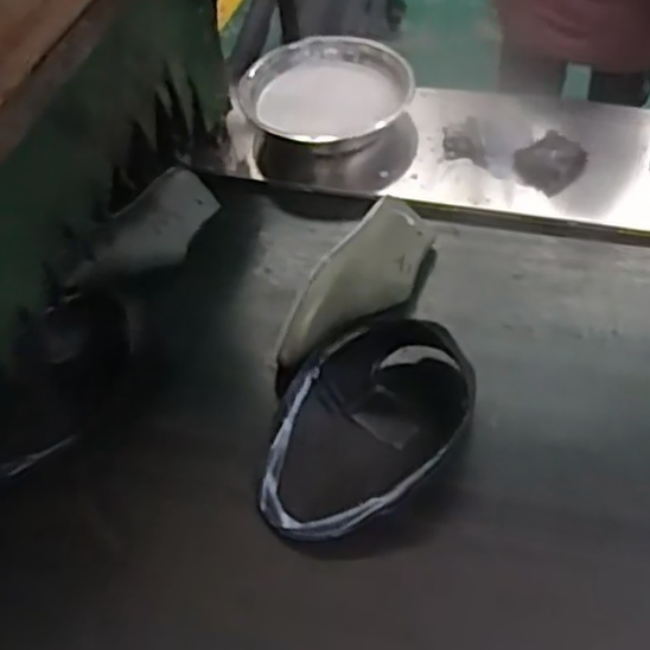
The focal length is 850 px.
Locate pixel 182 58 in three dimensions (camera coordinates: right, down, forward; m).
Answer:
(-0.178, -0.334, 1.056)

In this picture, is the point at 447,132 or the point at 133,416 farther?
the point at 447,132

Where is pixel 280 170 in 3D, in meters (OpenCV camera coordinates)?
(-0.066, -0.234, 1.270)

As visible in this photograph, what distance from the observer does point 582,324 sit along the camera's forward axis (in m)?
1.009

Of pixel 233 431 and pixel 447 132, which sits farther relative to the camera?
pixel 447 132

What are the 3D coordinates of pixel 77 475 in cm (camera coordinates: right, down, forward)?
(-23.9, 14.4, 83.9)

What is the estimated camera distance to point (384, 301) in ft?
3.254

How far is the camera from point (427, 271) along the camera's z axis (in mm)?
1091

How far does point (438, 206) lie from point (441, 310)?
0.164 metres

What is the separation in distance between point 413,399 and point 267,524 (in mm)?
221

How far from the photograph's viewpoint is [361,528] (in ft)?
2.727

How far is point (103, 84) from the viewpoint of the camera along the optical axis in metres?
0.878

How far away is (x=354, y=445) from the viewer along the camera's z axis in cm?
88.0

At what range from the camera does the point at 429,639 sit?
0.766 metres

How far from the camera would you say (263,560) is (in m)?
0.821

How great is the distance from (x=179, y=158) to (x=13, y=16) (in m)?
0.394

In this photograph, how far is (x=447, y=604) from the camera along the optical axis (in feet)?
2.555

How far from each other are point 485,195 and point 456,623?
60.0 cm

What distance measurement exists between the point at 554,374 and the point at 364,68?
22.28 inches

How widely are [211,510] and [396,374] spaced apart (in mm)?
263

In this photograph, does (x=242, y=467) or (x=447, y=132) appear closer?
(x=242, y=467)
